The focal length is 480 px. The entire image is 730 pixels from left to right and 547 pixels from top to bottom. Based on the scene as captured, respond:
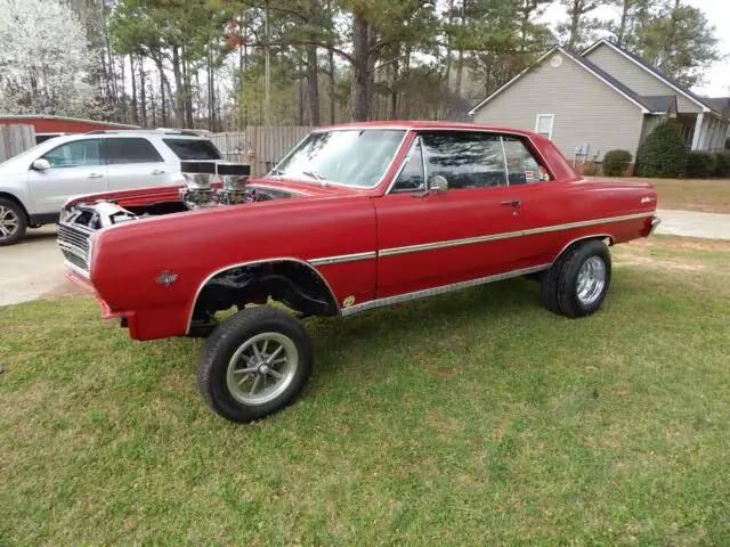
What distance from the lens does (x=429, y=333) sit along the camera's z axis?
4379 millimetres

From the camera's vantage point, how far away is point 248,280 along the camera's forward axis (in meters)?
3.04

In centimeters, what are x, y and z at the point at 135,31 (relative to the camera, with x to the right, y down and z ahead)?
(-1155, -1218, 2402)

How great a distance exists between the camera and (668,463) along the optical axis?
2689mm

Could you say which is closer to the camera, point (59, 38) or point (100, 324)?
point (100, 324)

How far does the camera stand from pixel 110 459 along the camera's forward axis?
2658 mm

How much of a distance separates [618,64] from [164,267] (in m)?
29.1

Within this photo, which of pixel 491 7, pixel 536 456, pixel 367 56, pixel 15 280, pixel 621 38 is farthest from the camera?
pixel 621 38

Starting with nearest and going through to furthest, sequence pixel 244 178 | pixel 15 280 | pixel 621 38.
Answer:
pixel 244 178
pixel 15 280
pixel 621 38

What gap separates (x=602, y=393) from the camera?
3.40 m

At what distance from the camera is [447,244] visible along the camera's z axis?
3672 millimetres

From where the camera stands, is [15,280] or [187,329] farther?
[15,280]

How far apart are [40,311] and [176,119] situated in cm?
3783

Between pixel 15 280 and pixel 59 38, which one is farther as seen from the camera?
pixel 59 38

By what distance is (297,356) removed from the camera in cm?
311

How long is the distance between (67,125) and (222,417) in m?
21.3

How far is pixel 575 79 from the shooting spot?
22797 mm

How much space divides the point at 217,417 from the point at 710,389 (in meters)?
3.48

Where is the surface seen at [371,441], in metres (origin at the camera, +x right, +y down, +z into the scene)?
(0.04, 1.00, 2.85)

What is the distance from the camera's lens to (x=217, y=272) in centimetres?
272

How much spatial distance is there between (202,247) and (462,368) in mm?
2176

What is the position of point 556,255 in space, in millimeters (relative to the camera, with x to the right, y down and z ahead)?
(1840, -170, 4602)

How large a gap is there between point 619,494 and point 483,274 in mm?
2035
